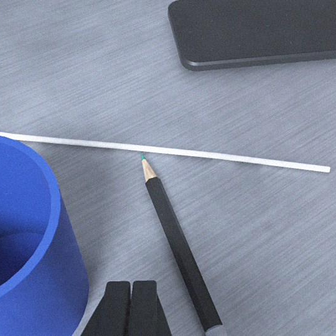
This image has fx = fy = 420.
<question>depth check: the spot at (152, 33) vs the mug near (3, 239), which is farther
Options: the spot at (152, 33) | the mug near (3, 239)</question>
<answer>the spot at (152, 33)</answer>
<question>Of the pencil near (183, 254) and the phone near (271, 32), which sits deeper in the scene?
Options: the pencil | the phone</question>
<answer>the phone</answer>
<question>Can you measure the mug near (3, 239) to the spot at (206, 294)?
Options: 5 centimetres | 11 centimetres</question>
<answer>11 centimetres</answer>
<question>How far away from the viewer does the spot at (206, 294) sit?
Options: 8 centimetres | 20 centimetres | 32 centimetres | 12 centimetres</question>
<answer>20 centimetres</answer>
